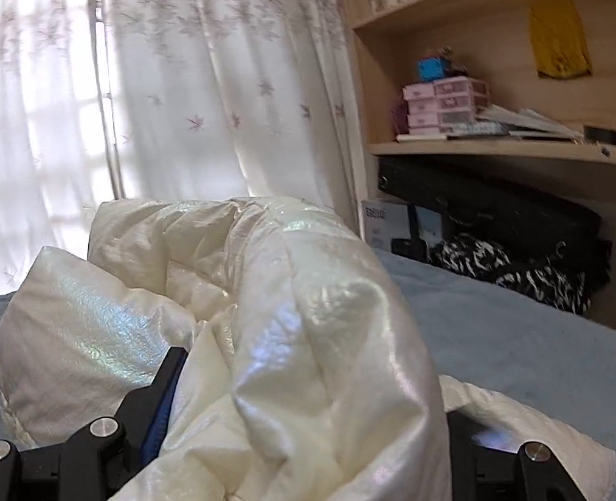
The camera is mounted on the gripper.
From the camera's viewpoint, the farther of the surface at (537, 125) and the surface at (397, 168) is the surface at (397, 168).
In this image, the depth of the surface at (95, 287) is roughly 0.147 meters.
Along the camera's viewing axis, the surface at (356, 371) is 0.075 meters out.
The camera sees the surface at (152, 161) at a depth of 1.111 meters.
